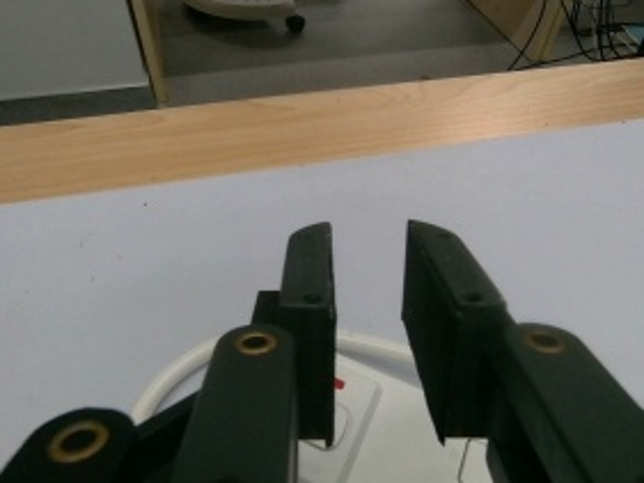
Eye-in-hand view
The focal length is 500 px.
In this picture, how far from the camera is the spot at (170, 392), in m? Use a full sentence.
The spot at (170, 392) lies at roughly 0.179 meters from the camera.
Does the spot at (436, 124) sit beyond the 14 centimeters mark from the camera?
Yes.
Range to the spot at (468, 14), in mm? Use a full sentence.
Along the camera's viewing axis, the spot at (468, 14) is 1798 millimeters out.
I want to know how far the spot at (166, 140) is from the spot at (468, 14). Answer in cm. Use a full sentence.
The spot at (468, 14) lies at a distance from the spot at (166, 140) of about 178.8 centimeters.
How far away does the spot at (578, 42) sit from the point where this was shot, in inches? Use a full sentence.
The spot at (578, 42) appears at a camera distance of 63.6 inches.
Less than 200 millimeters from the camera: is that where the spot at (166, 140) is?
No.
